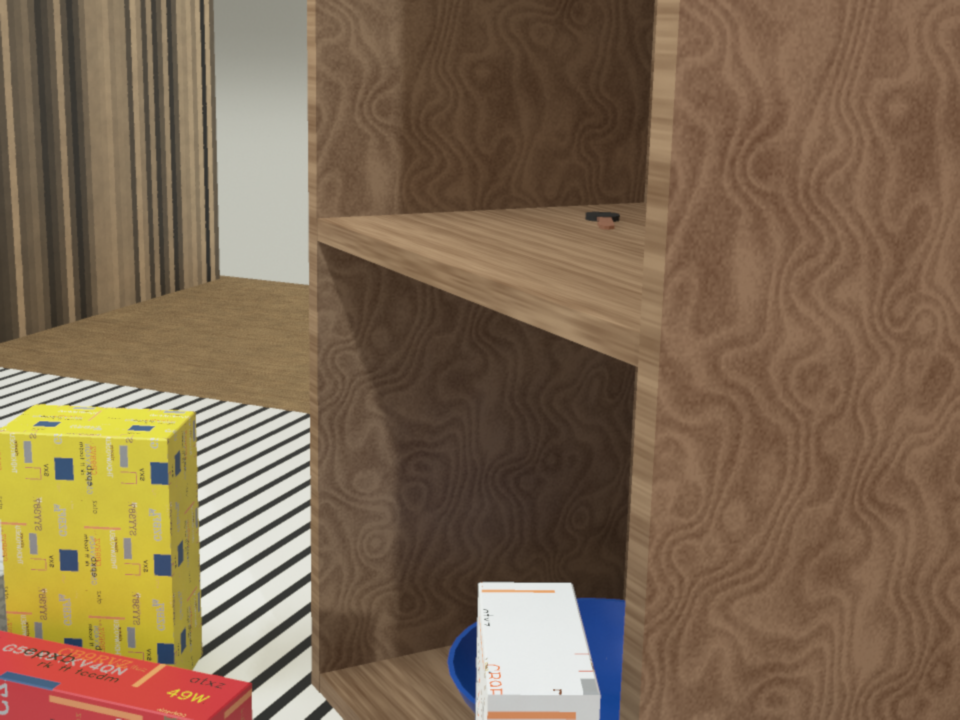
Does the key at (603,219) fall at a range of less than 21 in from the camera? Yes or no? no
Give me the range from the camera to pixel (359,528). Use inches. 31 in
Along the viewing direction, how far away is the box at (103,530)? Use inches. 30 in
